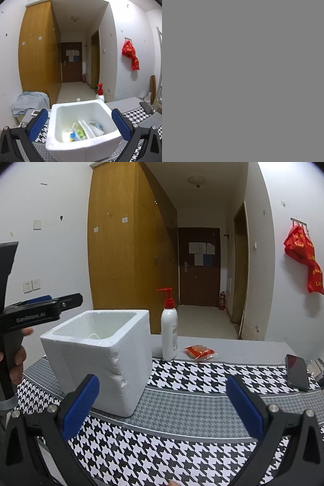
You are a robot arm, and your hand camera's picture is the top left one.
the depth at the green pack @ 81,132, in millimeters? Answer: The range from the camera to the green pack @ 81,132 is 210 mm.
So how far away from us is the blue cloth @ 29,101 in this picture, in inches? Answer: The blue cloth @ 29,101 sits 39.0 in from the camera.
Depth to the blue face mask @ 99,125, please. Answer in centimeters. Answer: Seen from the camera, the blue face mask @ 99,125 lies at a depth of 23.8 cm.
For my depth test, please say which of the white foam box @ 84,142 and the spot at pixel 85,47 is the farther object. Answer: Ranking the white foam box @ 84,142 and the spot at pixel 85,47 by depth, the farther comes out as the spot at pixel 85,47.
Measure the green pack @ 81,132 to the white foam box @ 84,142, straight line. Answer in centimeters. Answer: The actual distance between the green pack @ 81,132 and the white foam box @ 84,142 is close to 11.5 cm.
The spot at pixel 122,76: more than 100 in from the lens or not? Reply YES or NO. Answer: NO
